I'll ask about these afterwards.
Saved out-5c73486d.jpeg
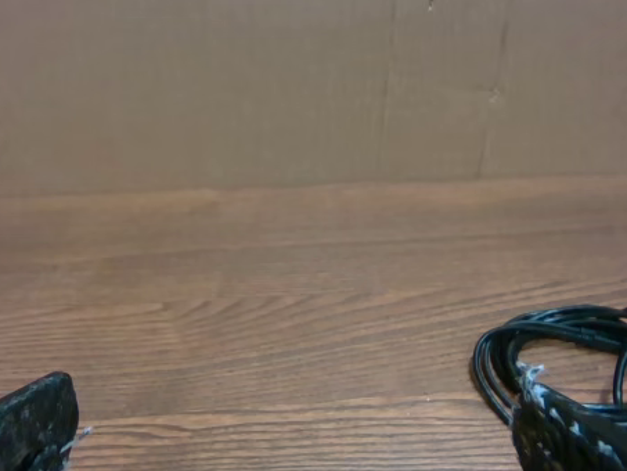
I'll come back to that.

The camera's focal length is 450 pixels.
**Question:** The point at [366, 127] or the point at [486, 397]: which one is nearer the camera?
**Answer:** point at [486, 397]

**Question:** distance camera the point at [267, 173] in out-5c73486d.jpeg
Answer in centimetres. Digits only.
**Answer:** 61.7

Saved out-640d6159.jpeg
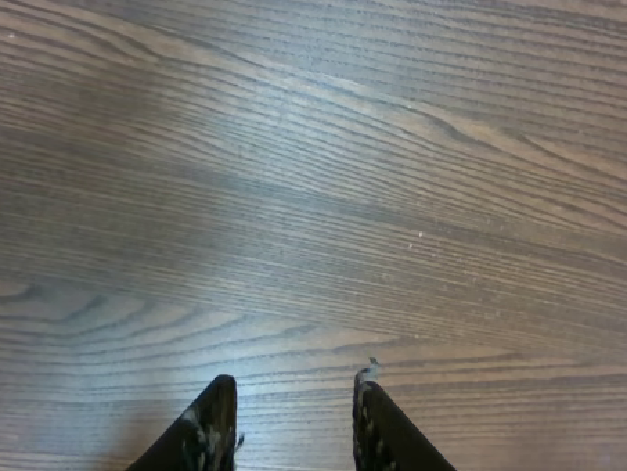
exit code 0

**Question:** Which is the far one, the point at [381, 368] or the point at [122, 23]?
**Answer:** point at [381, 368]

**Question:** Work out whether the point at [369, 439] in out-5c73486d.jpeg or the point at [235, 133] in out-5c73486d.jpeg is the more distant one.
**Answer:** point at [235, 133] in out-5c73486d.jpeg

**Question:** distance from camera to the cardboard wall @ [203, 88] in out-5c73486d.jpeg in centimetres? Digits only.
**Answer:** 55.5

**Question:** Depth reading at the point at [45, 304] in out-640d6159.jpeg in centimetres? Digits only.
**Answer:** 27.2

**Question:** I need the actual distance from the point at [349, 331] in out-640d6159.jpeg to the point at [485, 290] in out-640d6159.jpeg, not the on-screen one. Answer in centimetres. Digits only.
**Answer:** 11.0

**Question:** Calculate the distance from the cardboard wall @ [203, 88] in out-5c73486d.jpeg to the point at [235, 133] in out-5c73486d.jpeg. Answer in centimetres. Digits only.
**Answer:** 6.7

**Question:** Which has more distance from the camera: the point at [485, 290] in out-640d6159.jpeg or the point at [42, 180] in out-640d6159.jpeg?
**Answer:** point at [485, 290] in out-640d6159.jpeg

